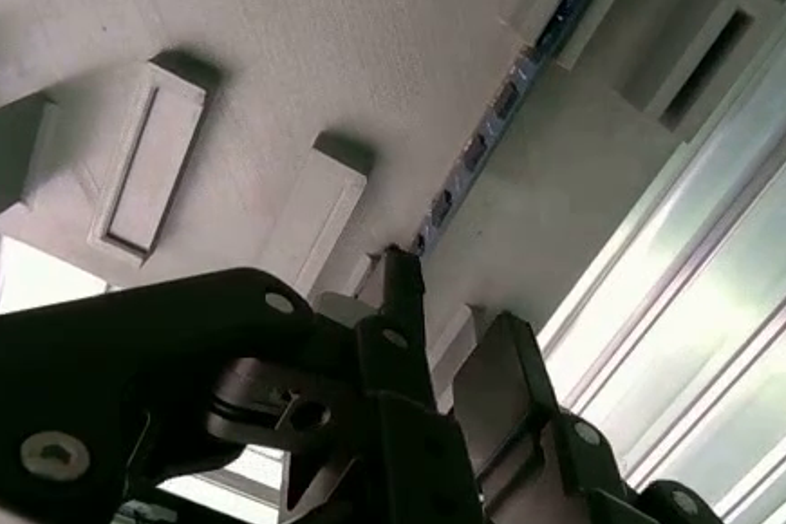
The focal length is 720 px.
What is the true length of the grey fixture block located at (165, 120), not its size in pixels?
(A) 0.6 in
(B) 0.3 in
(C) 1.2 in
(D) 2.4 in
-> (D)
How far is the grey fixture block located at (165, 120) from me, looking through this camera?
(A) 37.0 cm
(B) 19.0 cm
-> (B)
